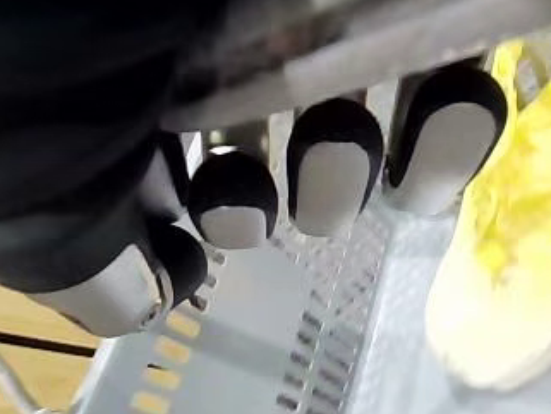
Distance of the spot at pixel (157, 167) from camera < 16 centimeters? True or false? true
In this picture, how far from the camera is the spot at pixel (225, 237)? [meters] 0.112 meters
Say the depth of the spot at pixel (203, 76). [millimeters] 71 millimeters
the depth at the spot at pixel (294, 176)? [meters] 0.100 meters
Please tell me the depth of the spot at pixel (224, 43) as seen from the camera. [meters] 0.067 meters
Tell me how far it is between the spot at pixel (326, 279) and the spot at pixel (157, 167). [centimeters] 23.6 centimeters
